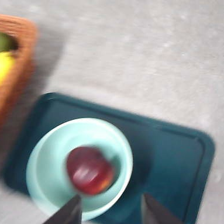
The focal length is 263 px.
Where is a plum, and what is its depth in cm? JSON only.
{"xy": [89, 170], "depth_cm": 29.8}
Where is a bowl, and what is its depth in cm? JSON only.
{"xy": [50, 170], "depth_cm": 33.3}
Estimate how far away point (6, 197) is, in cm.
37.0
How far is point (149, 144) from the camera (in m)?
0.359
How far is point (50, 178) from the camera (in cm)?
32.9
